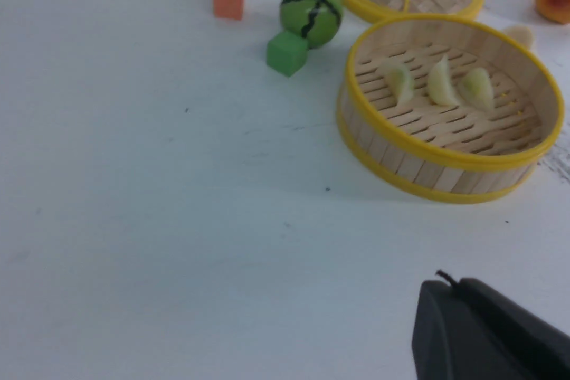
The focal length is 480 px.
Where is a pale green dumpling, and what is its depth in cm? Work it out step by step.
Position in the image: (476, 91)
Opposite edges: (470, 70), (481, 110)
Size in pixels = sqrt((481 - 470)^2 + (110 - 70)^2) = 41 px
Physical size: about 4.6 cm
Distance = focal length * physical size / size in pixels = 480 * 4.6 / 41 = 53.9 cm
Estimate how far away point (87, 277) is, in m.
0.391
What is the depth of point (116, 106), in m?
0.512
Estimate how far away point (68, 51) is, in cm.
55.8
